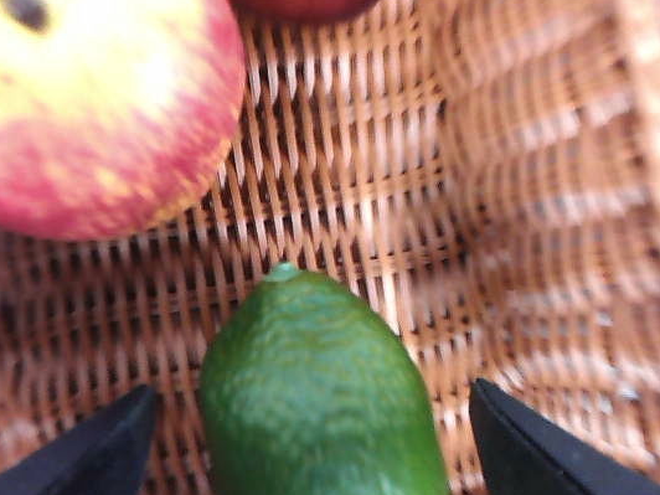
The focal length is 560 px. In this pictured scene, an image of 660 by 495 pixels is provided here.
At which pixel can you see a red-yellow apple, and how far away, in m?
[57, 88], 0.093 m

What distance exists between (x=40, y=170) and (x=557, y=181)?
11.6 cm

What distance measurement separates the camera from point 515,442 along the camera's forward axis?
98mm

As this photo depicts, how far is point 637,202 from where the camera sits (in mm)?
126

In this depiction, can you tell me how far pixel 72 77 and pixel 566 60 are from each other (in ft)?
0.355

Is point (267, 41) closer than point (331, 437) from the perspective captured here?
No

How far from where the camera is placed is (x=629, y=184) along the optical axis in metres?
0.127

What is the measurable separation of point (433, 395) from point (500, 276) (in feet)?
0.135

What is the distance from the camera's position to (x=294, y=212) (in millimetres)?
165

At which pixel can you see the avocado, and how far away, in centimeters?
(323, 442), 10.7 centimeters

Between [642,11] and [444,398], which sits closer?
[642,11]

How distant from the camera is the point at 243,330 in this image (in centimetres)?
12.3

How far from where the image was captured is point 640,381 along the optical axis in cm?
13.1

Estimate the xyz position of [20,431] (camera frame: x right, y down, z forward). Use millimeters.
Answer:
(-83, 49, 148)

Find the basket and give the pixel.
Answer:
(529, 212)

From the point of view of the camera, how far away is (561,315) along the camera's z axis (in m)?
0.147

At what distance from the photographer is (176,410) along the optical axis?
157 millimetres

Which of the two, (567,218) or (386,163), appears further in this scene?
(386,163)

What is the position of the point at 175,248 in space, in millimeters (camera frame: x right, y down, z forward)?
(-44, 0, 161)

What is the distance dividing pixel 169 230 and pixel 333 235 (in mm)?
47
